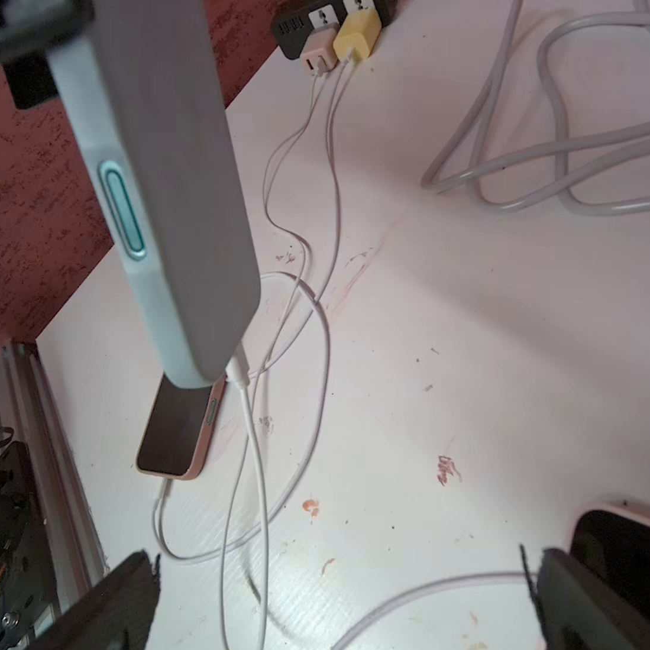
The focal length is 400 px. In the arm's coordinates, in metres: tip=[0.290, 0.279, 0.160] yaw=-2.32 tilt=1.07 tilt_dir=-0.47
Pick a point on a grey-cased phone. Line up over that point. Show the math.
Grey-cased phone: at (159, 184)
Where the gripper would land: (467, 591)
Error right in the image ≈ -0.019 m
Error up in the image ≈ 0.075 m
Image right, in the arm's axes = (cos(yaw), sin(yaw)) = (cos(-2.32), sin(-2.32)) = (-0.681, -0.732)
Image up, in the arm's axes = (-sin(yaw), cos(yaw)) = (0.732, -0.681)
Move = error right × image right + error up × image up = -0.019 × (-0.681, -0.732) + 0.075 × (0.732, -0.681) = (0.068, -0.037) m
Goal = tip + move = (0.290, 0.279) + (0.068, -0.037) = (0.358, 0.242) m
Length of the move = √(0.068² + (-0.037)²) = 0.077 m
Lined up to begin with (within 0.02 m)? 0.077 ≥ 0.02, so no
